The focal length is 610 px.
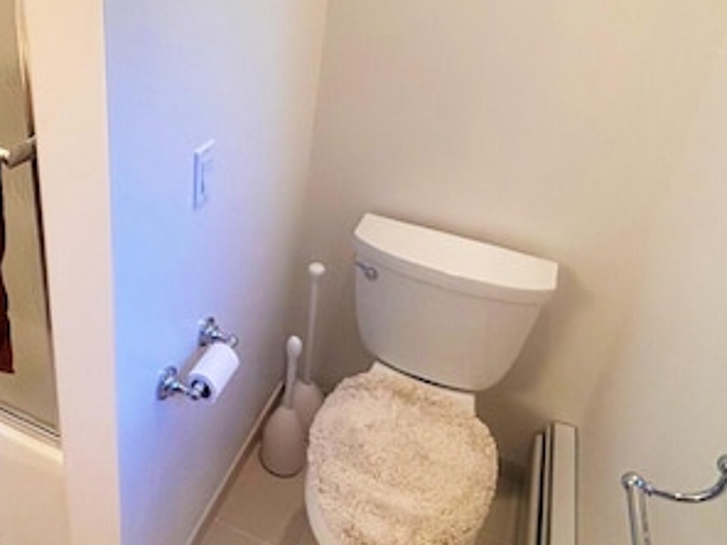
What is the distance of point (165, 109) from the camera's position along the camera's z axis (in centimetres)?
86

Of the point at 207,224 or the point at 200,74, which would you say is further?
the point at 207,224

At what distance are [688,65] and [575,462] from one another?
1.01 metres

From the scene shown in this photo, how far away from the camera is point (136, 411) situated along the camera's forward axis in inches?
42.5

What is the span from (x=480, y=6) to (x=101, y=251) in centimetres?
101

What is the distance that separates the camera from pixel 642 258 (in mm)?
1611

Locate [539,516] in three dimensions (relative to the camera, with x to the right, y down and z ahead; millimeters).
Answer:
(379, 556, 1715)

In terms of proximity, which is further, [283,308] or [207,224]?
[283,308]

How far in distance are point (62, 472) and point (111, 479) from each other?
0.20 metres

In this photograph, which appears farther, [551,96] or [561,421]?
[561,421]

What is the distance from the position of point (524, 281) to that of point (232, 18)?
36.4 inches

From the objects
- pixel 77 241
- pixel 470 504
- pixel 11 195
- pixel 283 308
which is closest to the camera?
pixel 77 241

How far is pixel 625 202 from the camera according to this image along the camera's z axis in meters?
1.56

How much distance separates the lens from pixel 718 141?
1.26 meters

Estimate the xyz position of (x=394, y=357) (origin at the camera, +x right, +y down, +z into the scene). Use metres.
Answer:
(0.05, 0.20, 1.70)

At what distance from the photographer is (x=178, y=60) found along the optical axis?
33.6 inches

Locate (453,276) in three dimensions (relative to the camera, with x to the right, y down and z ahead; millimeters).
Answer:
(186, -7, 1537)

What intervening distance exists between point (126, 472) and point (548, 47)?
48.4 inches

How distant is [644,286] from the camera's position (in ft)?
5.17

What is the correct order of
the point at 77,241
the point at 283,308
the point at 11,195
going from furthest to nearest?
the point at 283,308
the point at 11,195
the point at 77,241

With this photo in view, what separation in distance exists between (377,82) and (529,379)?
36.3 inches

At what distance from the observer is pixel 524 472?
204 cm

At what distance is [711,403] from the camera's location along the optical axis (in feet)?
3.53
